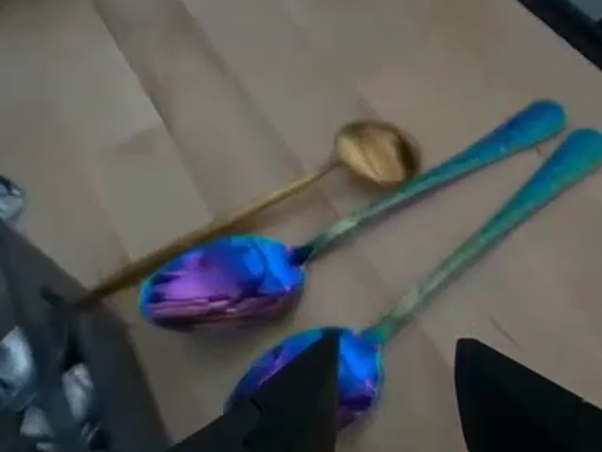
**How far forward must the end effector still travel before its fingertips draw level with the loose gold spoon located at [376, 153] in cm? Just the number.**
13

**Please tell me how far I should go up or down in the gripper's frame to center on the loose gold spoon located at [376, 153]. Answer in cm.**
3 up

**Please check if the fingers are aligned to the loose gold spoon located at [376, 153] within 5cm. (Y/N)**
Y.

